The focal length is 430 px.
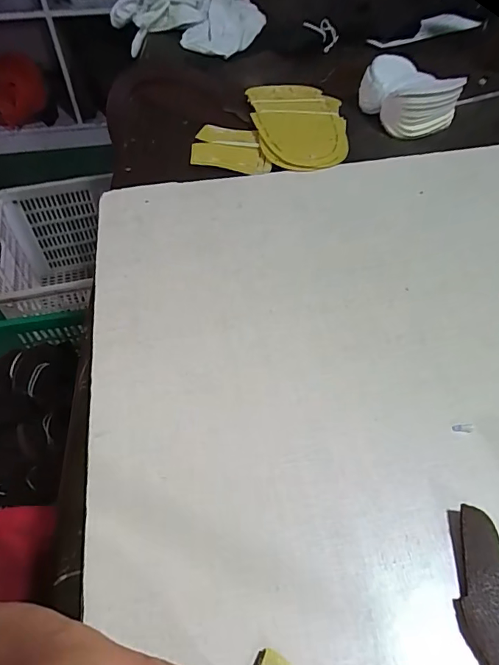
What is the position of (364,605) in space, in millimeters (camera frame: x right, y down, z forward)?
(55, 130, 206)

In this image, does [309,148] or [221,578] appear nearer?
[221,578]

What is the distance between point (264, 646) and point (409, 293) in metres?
0.248

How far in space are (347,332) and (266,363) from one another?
0.064m

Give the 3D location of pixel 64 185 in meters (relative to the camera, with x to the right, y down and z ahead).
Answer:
(-0.524, -0.416, 1.229)

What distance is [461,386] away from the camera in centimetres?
28.1

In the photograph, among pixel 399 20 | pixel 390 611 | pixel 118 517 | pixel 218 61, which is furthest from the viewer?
pixel 399 20

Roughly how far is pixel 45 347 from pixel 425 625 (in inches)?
35.94

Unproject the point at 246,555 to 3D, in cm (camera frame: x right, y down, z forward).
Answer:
(-0.1, 11.3, 22.1)

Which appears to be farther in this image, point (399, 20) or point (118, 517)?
point (399, 20)

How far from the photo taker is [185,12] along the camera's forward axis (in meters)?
0.711

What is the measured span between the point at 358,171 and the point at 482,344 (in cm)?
22.7

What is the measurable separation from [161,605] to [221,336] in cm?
16.5

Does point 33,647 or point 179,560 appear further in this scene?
point 179,560

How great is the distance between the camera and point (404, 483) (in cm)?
24.2

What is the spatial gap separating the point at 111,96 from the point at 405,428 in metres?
0.536

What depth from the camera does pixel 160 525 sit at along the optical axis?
23.0 centimetres

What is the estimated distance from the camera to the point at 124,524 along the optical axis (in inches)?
8.99

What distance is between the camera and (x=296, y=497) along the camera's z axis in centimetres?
23.8

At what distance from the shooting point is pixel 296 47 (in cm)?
65.9

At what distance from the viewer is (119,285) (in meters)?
0.338

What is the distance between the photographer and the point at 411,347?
0.989ft

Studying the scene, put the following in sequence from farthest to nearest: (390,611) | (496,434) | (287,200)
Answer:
1. (287,200)
2. (496,434)
3. (390,611)
